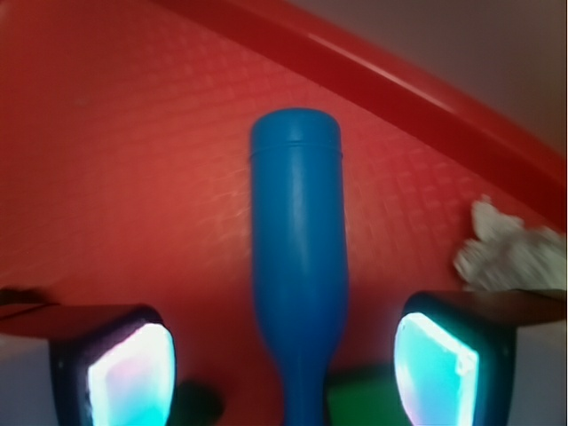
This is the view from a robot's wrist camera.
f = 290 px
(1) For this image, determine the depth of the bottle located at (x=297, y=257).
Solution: 104 mm.
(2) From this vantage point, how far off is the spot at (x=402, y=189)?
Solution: 130 mm.
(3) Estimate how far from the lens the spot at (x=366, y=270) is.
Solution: 126 mm.
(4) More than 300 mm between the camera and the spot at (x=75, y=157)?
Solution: No.
